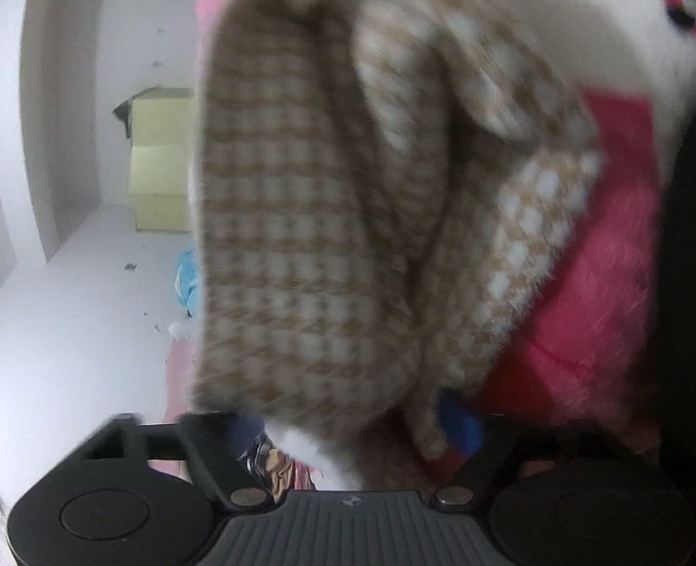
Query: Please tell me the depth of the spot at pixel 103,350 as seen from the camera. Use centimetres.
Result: I'd say 138.6 cm.
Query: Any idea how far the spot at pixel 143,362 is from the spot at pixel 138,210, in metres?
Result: Estimated: 1.068 m.
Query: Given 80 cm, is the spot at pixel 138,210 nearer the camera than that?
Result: No.
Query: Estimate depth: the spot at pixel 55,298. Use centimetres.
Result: Somewhere near 149.3 cm.
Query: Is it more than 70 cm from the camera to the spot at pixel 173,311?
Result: Yes.
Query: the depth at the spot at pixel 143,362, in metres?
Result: Looks like 1.401 m.
